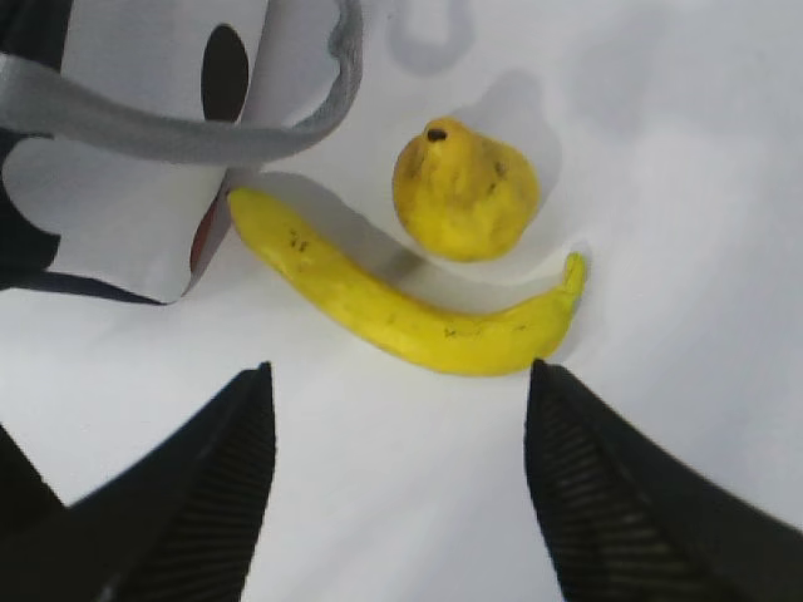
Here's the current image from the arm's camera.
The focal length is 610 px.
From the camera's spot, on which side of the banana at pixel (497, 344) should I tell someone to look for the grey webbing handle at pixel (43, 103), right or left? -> left
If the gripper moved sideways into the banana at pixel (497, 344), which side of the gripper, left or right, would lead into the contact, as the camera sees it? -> right
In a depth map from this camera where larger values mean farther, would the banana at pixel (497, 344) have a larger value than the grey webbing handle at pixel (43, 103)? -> yes
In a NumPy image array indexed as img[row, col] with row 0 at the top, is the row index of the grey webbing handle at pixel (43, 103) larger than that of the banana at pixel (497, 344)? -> no
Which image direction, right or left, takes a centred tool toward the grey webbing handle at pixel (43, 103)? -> left
